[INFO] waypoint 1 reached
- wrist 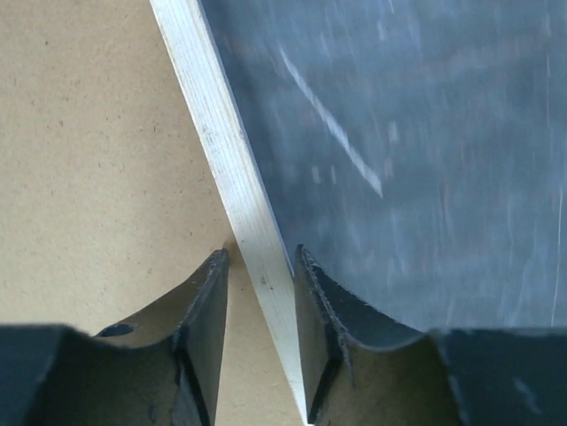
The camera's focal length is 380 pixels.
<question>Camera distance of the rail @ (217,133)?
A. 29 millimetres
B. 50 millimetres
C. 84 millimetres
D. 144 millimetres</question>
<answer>D</answer>
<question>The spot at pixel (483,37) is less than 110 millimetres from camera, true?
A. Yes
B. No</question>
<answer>B</answer>
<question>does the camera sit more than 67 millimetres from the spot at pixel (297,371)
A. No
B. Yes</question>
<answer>B</answer>
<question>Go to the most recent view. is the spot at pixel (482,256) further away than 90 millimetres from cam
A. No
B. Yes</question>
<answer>B</answer>
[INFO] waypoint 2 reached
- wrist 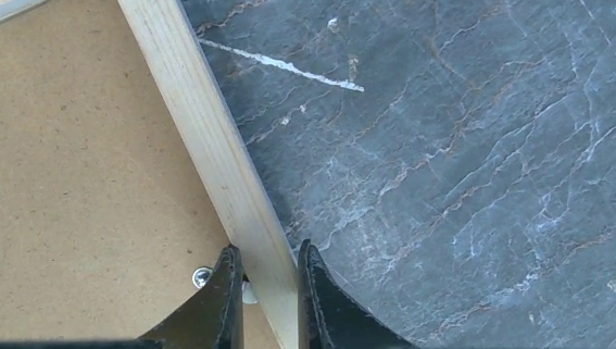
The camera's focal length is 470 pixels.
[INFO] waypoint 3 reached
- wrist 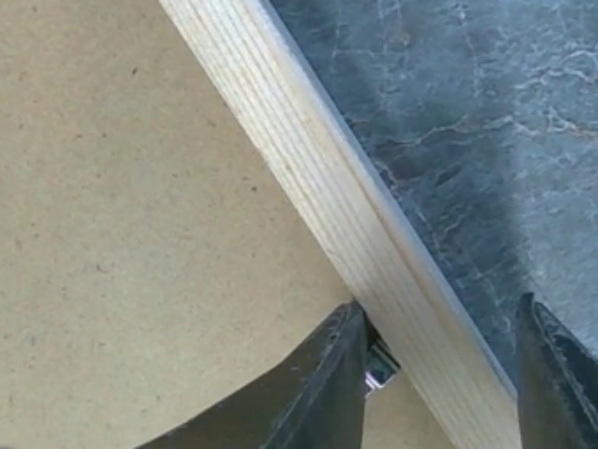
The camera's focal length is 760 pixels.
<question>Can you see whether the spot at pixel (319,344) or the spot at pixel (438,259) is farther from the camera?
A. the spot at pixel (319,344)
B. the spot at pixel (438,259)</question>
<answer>B</answer>
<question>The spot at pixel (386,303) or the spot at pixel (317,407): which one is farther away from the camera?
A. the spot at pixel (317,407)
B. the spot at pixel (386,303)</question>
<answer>B</answer>
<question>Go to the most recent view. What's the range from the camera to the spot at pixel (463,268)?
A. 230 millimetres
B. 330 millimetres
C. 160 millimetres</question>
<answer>C</answer>
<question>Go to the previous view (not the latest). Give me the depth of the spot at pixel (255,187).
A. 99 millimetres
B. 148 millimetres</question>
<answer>B</answer>
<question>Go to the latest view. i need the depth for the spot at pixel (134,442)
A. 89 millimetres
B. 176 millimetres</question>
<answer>B</answer>
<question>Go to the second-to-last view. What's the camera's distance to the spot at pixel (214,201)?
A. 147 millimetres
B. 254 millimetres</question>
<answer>A</answer>
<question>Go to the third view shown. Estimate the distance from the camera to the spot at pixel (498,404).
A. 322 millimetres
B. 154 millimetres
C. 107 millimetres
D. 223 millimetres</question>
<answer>B</answer>
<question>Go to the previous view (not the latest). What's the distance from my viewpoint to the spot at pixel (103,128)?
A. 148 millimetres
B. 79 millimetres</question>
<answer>A</answer>
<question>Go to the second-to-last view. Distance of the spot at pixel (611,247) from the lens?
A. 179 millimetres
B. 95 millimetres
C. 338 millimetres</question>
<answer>A</answer>
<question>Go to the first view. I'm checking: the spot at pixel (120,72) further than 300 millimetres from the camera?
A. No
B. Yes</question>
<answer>A</answer>
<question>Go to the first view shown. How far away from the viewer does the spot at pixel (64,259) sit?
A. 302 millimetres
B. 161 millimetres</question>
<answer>B</answer>
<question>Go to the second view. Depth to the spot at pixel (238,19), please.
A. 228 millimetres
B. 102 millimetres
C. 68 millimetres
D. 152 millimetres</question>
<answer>D</answer>
